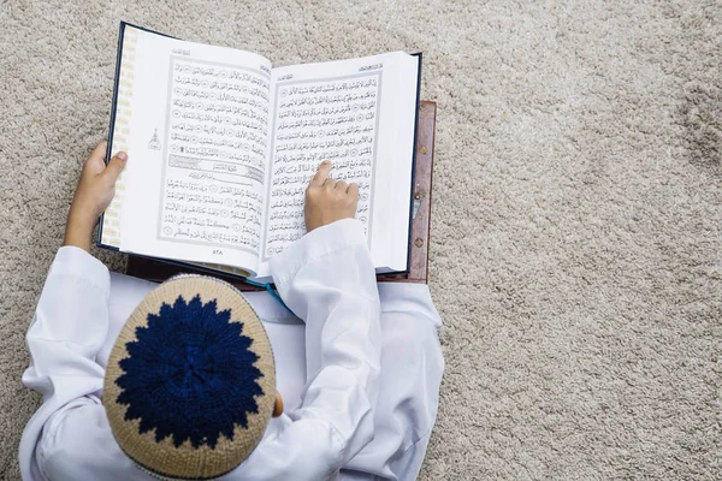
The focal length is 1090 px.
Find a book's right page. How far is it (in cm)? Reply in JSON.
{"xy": [350, 141], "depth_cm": 118.6}
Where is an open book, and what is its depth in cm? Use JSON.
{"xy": [253, 150], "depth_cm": 118.4}
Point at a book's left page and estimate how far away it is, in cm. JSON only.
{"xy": [189, 149], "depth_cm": 116.8}
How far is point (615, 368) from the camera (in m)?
1.377
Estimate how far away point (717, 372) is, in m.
1.378
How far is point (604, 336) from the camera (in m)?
1.385
